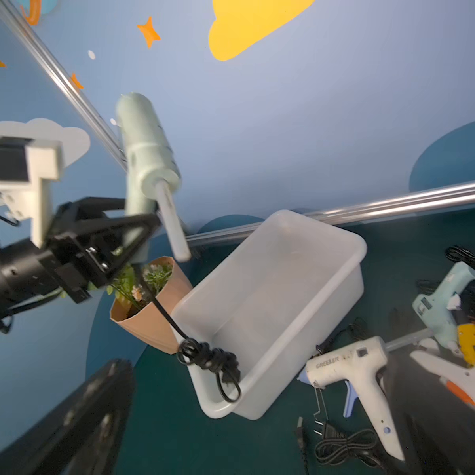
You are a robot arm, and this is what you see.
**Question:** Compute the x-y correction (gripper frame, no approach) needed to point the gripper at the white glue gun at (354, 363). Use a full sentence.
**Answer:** The in-plane displacement from the gripper axis to the white glue gun at (354, 363) amounts to 16.3 cm to the right and 29.4 cm down.

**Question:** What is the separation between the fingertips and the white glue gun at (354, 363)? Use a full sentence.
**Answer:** The separation between the fingertips and the white glue gun at (354, 363) measures 40.9 cm.

